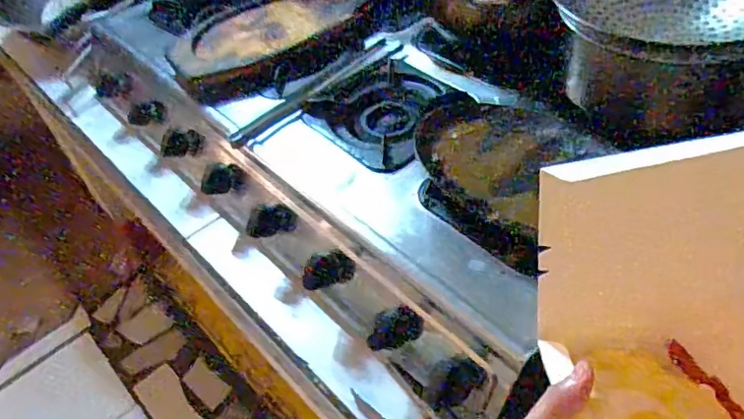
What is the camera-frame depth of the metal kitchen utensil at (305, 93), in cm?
80.5
